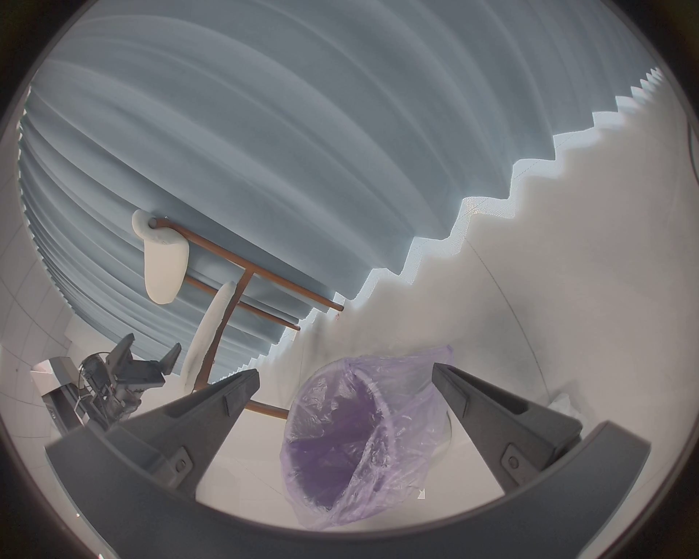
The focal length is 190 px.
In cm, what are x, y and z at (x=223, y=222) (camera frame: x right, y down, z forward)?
(-33.9, -15.6, 44.2)

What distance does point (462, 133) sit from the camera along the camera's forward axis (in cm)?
30.3

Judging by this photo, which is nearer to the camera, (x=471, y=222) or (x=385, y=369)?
(x=385, y=369)

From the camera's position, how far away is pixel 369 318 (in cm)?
62.7

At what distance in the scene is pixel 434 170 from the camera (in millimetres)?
405

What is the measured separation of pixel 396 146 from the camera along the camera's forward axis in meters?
0.342

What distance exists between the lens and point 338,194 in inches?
17.22

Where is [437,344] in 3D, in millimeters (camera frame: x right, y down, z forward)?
(209, 151, 407)

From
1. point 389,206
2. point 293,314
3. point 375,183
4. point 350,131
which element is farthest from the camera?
point 293,314

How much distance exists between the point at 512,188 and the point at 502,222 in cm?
10.0

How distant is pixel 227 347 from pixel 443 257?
1277mm

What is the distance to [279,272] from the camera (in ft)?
2.111

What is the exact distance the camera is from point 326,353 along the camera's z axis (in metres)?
0.708

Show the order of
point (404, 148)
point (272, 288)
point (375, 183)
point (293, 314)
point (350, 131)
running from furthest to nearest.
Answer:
point (293, 314) → point (272, 288) → point (375, 183) → point (404, 148) → point (350, 131)

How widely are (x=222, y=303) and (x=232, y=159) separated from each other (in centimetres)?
36.3

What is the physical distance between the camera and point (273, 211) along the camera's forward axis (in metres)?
0.505

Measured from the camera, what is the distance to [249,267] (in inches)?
22.29

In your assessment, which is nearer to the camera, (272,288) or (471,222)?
(471,222)

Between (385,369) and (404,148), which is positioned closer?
(385,369)

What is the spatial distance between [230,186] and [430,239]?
2.024 feet

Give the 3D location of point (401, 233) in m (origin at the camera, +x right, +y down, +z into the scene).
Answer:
(0.164, -0.143, 0.558)

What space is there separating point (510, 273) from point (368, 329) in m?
0.431

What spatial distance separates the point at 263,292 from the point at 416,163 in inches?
28.96
